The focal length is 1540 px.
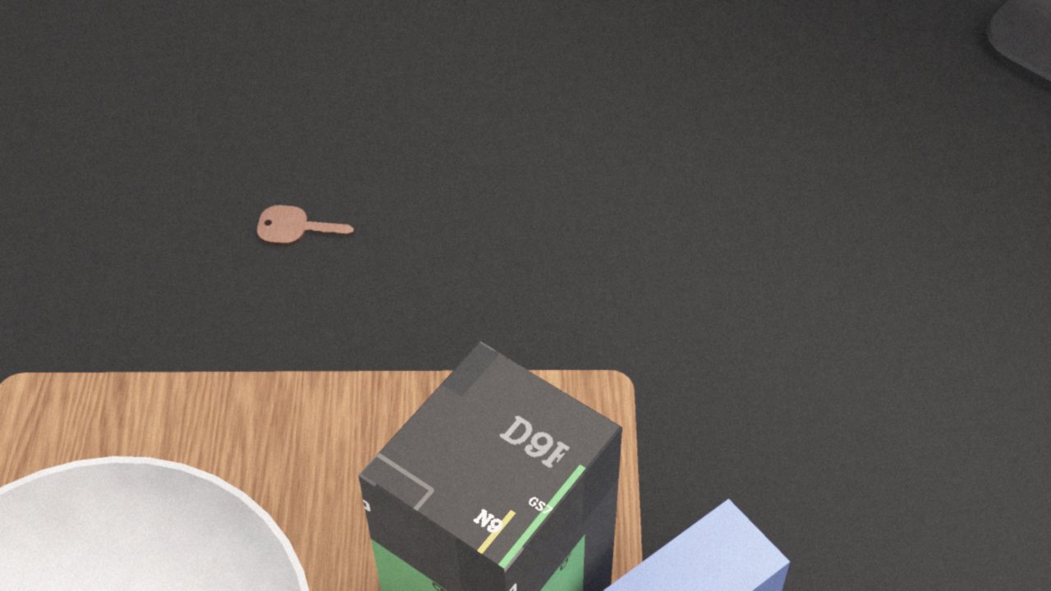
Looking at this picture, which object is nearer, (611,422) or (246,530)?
(611,422)

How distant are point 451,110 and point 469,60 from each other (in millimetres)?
39

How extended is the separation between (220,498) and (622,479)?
0.582 feet

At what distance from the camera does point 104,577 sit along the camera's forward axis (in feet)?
2.164

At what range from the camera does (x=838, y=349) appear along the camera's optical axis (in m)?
0.734

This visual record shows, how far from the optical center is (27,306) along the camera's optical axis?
2.476 ft

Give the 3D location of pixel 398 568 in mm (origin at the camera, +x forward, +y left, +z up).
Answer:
(587, 48, -104)

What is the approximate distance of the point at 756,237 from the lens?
0.775 meters

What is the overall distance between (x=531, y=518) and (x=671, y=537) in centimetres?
15.7

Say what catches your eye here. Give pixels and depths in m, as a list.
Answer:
- box (495, 487): 0.541 m

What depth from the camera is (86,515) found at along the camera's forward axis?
66.0 cm

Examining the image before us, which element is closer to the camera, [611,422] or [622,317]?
[611,422]

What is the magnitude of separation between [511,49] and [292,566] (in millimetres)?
350

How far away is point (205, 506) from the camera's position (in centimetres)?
65.3

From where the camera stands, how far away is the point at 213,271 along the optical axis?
76.6cm

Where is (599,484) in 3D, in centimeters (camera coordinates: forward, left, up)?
(56.7, -2.7, -7.0)

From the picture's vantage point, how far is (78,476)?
65.5cm

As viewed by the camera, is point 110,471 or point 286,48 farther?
point 286,48
